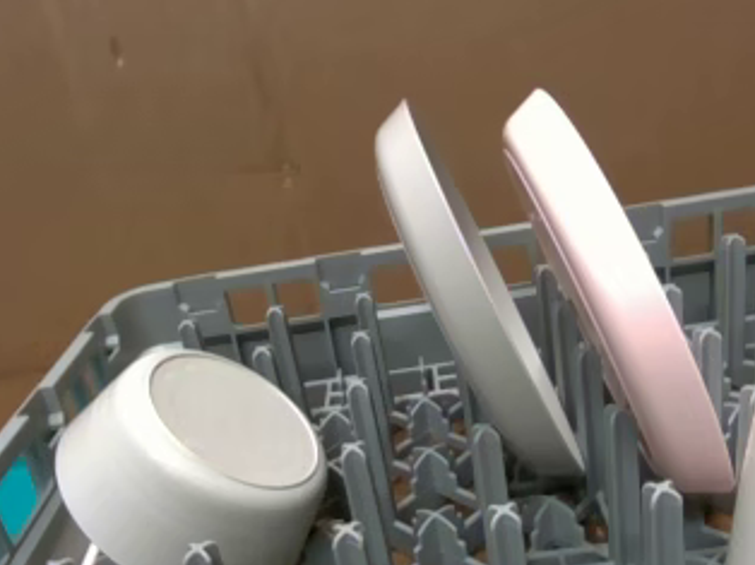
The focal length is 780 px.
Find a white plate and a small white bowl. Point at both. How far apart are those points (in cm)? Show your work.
White plate: pixel (450, 258), depth ≈ 27.5 cm
Small white bowl: pixel (188, 450), depth ≈ 29.7 cm
Difference in the image plane ≈ 12.0 cm
Depth difference = 29.7 − 27.5 = 2.2 cm
Total distance = √(difference in the image plane² + depth difference²) = √(12.0² + 2.2²) = 12.2 cm
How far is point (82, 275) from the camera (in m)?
0.644
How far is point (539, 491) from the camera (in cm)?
33.9
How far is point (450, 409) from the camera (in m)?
0.471
